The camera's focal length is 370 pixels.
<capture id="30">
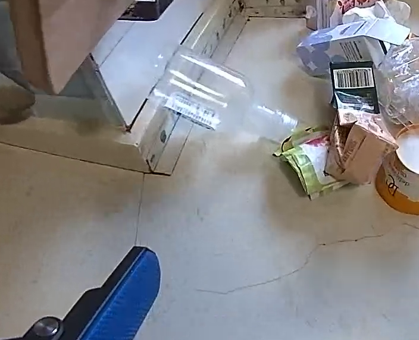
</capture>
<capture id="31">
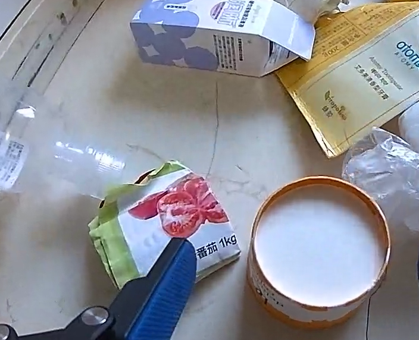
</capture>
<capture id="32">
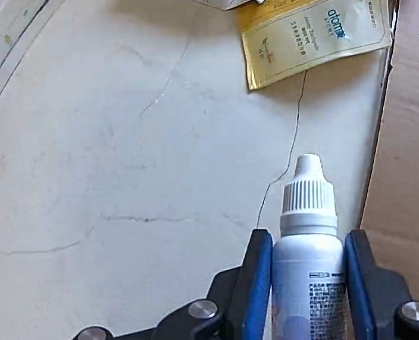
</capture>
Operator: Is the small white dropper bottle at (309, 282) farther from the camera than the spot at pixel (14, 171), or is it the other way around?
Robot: spot at pixel (14, 171)
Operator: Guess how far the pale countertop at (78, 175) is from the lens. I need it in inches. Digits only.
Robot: 9.3
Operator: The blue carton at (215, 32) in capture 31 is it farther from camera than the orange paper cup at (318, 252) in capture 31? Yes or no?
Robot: Yes
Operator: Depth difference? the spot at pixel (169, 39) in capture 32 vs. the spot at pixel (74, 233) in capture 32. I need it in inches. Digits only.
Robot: 1.6
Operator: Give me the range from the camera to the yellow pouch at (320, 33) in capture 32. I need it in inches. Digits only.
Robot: 8.9
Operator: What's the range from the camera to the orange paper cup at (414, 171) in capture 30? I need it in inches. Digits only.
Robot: 8.7
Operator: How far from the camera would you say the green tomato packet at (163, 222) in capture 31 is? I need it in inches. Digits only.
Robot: 6.3
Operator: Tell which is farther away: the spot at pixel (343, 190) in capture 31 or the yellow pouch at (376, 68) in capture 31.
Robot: yellow pouch at (376, 68) in capture 31
